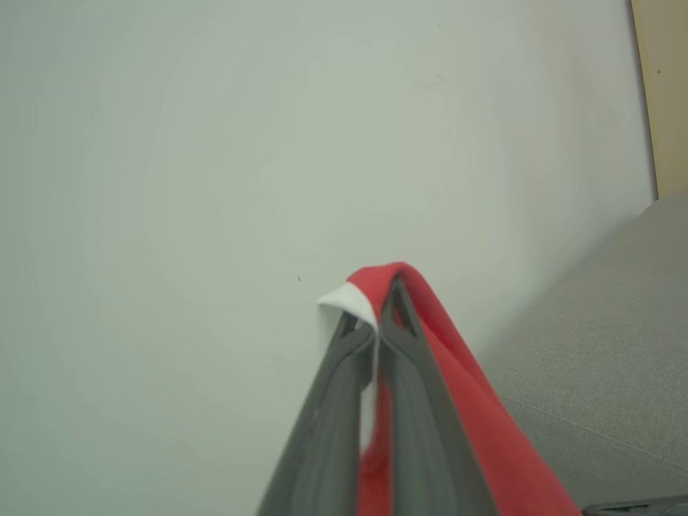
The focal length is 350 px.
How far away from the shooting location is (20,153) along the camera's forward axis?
1.318 ft

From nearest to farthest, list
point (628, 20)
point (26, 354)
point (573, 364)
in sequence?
point (26, 354) → point (573, 364) → point (628, 20)

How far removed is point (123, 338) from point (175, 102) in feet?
1.03

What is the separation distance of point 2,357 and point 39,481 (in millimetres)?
157

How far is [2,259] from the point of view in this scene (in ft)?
1.30

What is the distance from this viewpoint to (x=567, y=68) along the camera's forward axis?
0.90m

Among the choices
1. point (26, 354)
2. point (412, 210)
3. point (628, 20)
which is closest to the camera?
point (26, 354)

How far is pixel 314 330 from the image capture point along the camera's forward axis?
0.58 m

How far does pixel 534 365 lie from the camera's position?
52.6 cm

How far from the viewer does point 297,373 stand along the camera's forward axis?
0.56 meters

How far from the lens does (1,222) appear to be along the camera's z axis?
395 millimetres

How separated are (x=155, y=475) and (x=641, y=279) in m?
0.87

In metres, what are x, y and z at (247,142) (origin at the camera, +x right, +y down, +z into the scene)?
(-0.138, -0.169, 0.522)

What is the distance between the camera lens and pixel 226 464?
50.9cm

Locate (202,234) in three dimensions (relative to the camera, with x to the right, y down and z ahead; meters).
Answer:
(-0.194, -0.032, 0.497)

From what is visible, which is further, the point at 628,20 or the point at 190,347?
the point at 628,20

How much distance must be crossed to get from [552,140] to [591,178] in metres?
0.22

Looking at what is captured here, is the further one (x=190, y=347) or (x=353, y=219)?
(x=353, y=219)

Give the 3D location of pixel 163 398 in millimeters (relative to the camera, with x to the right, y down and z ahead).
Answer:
(-243, 190, 474)

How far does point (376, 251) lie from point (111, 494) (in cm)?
52.2

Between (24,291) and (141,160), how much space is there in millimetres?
202

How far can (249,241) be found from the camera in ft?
1.73

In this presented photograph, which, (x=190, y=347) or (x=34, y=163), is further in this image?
(x=190, y=347)
